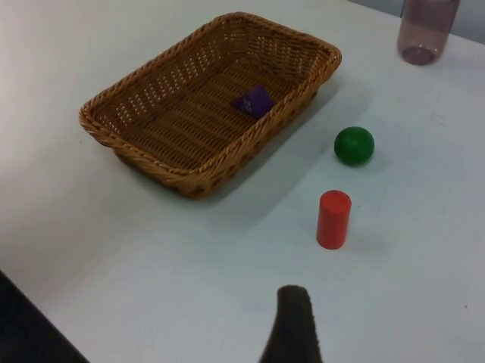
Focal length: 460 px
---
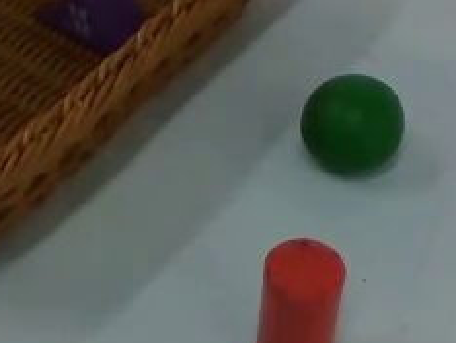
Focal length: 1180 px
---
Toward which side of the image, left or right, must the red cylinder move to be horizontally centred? Left.
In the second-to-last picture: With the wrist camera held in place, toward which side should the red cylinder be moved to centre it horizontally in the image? Left.
